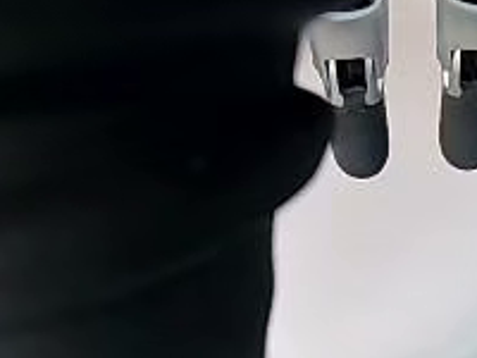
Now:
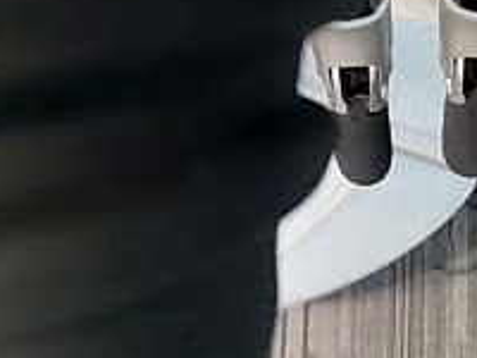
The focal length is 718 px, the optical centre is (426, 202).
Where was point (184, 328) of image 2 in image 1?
on the gripper
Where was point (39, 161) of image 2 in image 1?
on the gripper
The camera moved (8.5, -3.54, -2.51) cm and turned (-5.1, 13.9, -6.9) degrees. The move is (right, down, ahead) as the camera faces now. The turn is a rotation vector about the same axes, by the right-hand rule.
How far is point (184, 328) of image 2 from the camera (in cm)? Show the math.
Match in image 1: it moves with the camera, so can't triangulate
Estimated depth ~ 5.8 cm
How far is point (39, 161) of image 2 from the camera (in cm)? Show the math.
Match in image 1: it moves with the camera, so can't triangulate
Estimated depth ~ 4.7 cm
